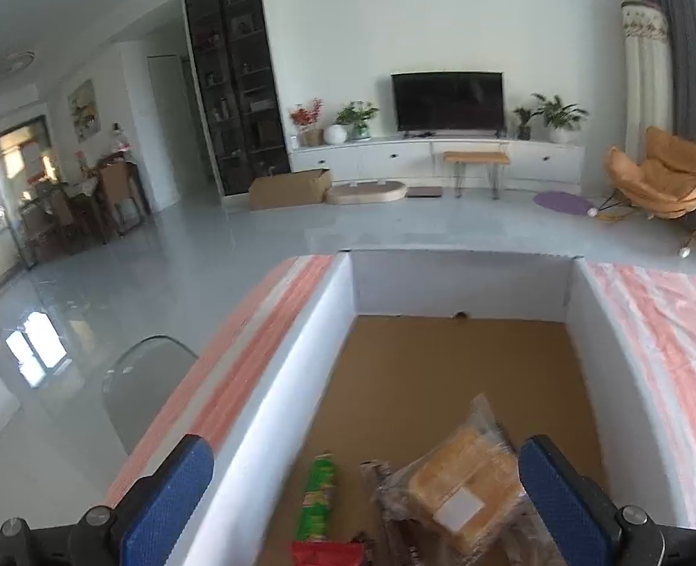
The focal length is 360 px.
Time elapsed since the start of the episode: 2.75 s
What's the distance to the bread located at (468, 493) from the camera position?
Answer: about 184 millimeters
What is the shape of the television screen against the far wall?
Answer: The television screen is rectangular.
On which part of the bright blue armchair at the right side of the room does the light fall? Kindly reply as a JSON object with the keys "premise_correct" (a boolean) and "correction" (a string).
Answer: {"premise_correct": false, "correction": "The armchair at the right side of the room is not bright blue; it is a tan-orange colour."}
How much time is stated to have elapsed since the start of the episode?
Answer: The stated elapsed time is 2.75 s.
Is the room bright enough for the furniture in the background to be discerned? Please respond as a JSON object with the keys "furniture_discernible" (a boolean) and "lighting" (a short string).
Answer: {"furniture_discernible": true, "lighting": "The room is adequately lit, with bright light reflected on the floor at the left."}
